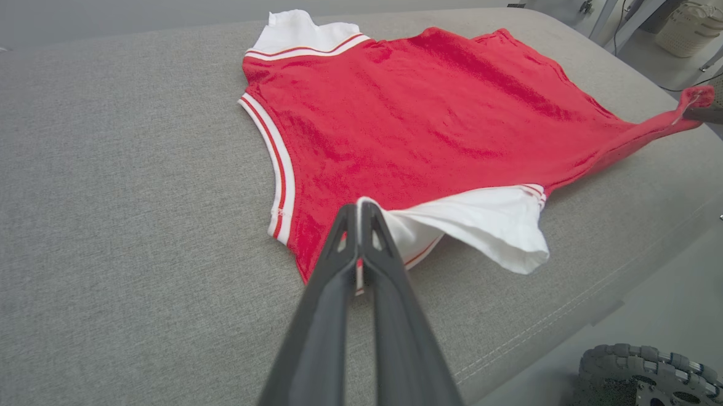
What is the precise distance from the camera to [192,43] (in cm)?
34.4

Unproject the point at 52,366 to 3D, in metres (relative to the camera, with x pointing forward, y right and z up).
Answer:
(0.162, -0.182, -0.097)

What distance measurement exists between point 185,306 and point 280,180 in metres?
0.114

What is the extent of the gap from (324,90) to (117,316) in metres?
0.259

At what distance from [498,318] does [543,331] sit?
1.69 inches

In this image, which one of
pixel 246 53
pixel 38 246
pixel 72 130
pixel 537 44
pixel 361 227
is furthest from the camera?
pixel 537 44

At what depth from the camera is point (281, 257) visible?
22.1cm

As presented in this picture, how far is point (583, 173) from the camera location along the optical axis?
311 mm

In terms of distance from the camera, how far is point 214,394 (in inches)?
6.96

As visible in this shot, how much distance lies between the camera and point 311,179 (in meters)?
0.252

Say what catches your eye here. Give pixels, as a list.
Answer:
- sleeve (484, 224)

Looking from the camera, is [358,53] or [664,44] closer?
[358,53]

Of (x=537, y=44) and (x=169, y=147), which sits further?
(x=537, y=44)

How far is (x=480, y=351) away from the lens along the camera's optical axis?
230 mm

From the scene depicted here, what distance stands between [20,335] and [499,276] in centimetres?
33.6

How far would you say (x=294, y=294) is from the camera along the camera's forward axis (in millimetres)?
212

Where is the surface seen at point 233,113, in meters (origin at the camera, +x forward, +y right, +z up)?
(0.282, -0.124, 0.087)

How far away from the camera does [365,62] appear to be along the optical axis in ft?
1.156
